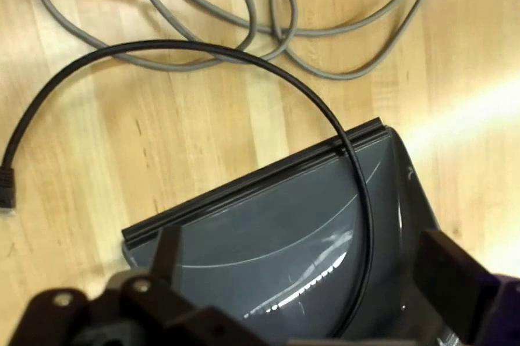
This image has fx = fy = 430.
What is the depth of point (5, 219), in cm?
29.1
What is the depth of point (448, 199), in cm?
38.8
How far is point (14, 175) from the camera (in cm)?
28.2
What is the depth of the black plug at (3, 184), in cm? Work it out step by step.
True size ≈ 2.8 cm
Opposite edges: (3, 167), (4, 208)
Apparent size = √((4 − 3)² + (208 − 167)²) = 41 px
Depth = focal length × true size ÷ apparent size = 430 × 2.8 ÷ 41 = 29.4 cm
